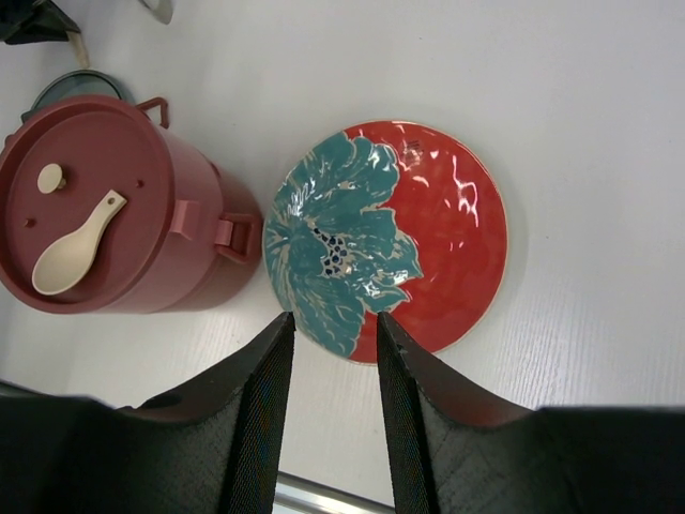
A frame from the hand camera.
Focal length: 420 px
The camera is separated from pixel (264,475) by 9cm.
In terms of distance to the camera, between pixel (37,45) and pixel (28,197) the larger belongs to pixel (37,45).
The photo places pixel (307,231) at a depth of 39cm.
